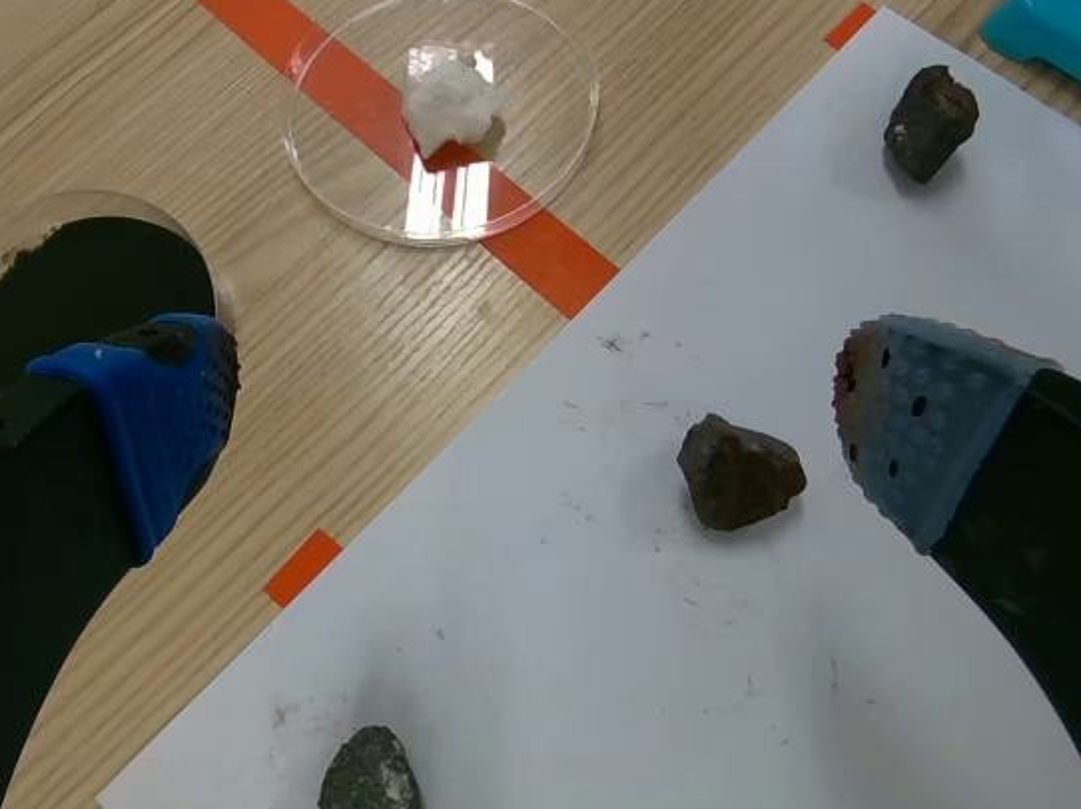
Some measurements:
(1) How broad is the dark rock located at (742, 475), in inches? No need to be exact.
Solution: Somewhere near 1 inch.
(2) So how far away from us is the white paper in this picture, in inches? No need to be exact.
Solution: That's 7 inches.
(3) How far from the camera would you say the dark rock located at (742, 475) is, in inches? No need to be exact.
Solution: Depth: 7 inches.
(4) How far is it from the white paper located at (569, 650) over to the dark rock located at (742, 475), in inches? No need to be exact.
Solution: ~2 inches
